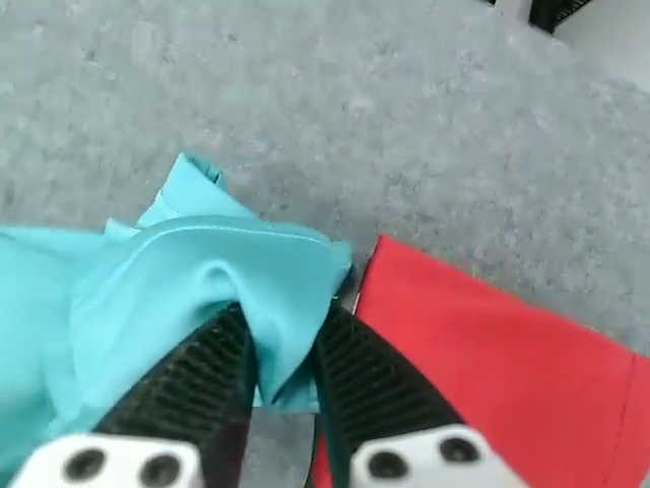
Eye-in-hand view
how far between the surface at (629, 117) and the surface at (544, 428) Approx. 23.4 cm.
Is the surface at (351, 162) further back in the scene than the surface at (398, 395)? Yes.
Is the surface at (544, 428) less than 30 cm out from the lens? Yes.
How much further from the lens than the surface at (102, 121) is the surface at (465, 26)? Approx. 4.5 cm.
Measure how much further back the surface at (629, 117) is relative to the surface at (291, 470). Approx. 6.1 cm.
